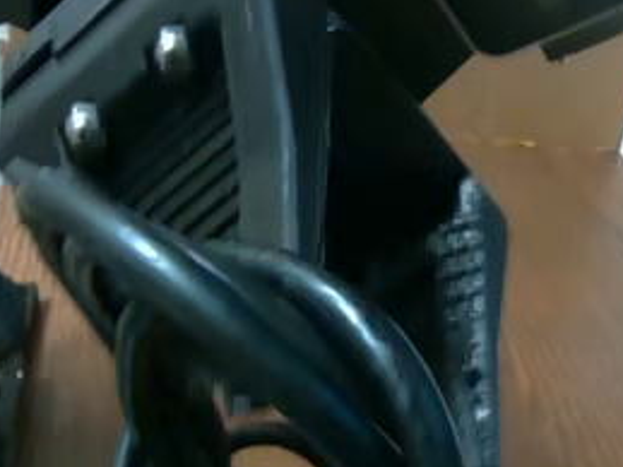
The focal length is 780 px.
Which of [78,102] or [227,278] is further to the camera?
[78,102]

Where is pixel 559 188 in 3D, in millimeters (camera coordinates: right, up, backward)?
(324, 59, -994)

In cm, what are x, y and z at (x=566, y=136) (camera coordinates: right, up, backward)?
(36.4, 13.9, -108.8)

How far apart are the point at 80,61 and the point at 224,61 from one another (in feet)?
0.116

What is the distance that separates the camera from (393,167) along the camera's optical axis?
183 millimetres

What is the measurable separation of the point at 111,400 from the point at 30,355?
90 millimetres

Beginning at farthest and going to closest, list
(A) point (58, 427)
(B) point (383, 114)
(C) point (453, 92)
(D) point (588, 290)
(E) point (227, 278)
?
(C) point (453, 92) → (D) point (588, 290) → (A) point (58, 427) → (B) point (383, 114) → (E) point (227, 278)

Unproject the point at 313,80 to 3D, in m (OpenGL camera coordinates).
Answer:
(0.001, 0.027, -0.145)

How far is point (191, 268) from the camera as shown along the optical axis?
0.339 ft

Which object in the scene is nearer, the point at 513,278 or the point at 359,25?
the point at 359,25

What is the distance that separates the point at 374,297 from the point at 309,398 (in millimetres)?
88

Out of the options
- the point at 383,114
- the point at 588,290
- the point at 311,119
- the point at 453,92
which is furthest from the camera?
the point at 453,92

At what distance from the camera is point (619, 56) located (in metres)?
1.031

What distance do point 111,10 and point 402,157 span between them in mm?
68

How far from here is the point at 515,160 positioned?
3.474ft

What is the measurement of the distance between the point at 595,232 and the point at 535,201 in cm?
9.0

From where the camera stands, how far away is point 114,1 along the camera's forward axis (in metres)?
0.168

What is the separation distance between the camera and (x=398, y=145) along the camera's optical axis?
0.591 ft

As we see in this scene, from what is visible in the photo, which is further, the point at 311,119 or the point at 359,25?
the point at 359,25

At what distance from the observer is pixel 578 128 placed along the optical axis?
1084 mm

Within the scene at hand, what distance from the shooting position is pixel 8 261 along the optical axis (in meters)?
0.771

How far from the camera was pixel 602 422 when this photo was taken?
609 millimetres

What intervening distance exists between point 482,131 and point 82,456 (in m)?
0.722
